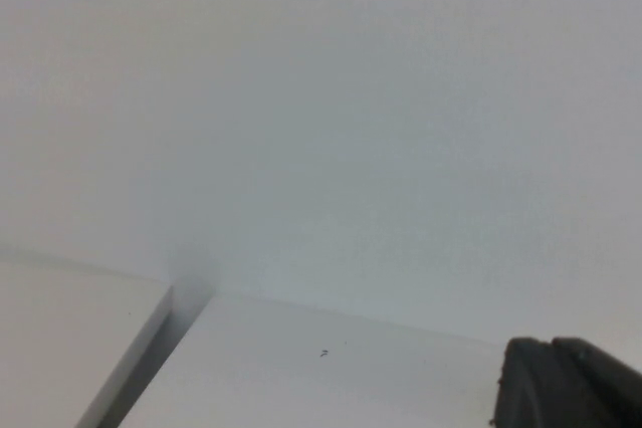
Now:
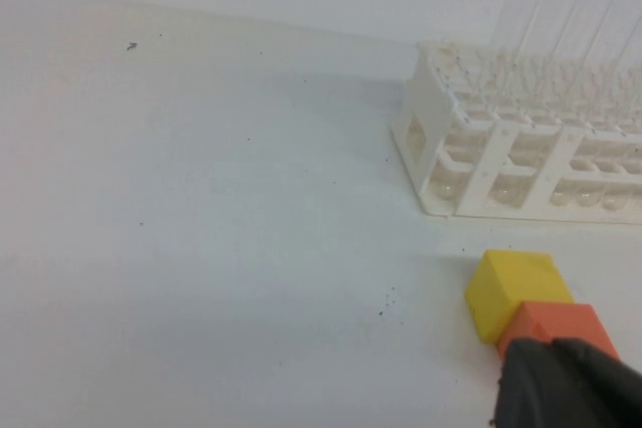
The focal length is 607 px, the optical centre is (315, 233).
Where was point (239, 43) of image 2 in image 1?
[399, 350]
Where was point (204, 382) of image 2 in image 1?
out of view
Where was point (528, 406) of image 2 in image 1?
on the gripper
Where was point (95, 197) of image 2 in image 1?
out of view
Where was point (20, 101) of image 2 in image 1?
[233, 412]
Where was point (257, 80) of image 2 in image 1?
[415, 390]
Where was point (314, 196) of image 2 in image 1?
out of view
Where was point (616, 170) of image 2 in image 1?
out of view
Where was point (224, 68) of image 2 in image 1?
[387, 377]
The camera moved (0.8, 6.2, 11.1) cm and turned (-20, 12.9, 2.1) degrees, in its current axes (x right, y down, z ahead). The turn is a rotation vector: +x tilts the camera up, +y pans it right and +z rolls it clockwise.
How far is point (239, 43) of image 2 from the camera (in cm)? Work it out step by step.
Match in image 1: (399, 350)
Lens distortion: small
Without the rotation = (399, 350) rotated by (20, -12.9, -2.1) degrees = (260, 134)
Parallax in y = 134 - 43 = 91 px
Pixels from centre = 134 - 233 = -99 px
Depth = (focal length · move down - pixels from centre · move ahead) / parallax = (607 · 6.2 - (-99) · 11.1) / 91 = (3763.4 - (-1098.9)) / 91 = 4862.3 / 91 = 53.4 cm
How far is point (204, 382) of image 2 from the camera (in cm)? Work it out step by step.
Match in image 1: out of view, so can't triangulate
Depth ≈ 26.2 cm
